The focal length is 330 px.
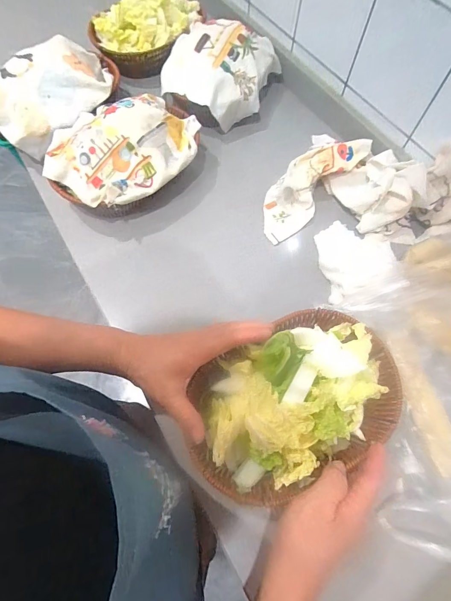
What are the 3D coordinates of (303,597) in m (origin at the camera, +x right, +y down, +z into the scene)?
(0.058, 0.220, 0.246)

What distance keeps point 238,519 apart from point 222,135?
56.9cm

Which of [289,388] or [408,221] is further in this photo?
[408,221]

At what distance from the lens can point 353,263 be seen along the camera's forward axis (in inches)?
18.83

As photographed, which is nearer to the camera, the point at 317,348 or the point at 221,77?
the point at 317,348

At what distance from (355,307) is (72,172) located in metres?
0.401

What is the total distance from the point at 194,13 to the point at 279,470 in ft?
2.680

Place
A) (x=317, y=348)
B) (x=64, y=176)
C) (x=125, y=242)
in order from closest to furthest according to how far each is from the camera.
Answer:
(x=317, y=348)
(x=64, y=176)
(x=125, y=242)

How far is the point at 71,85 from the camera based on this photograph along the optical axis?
503mm

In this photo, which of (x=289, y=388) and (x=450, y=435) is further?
(x=450, y=435)

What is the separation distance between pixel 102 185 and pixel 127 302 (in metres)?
0.165

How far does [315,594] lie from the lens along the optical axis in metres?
0.250

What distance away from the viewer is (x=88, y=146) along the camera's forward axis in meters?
0.433

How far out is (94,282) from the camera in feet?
1.591

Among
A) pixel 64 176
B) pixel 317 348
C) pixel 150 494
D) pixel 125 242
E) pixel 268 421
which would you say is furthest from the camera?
pixel 125 242

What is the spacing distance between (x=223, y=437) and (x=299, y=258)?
28.8cm

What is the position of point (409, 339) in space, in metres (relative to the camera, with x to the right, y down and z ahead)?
(0.224, 0.048, 0.405)

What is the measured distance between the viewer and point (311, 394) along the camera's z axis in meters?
0.312

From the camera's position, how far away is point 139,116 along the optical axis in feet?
1.484

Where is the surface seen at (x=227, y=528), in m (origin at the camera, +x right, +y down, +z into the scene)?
(0.002, 0.239, 0.349)

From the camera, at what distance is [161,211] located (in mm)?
511

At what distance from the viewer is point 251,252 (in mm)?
505
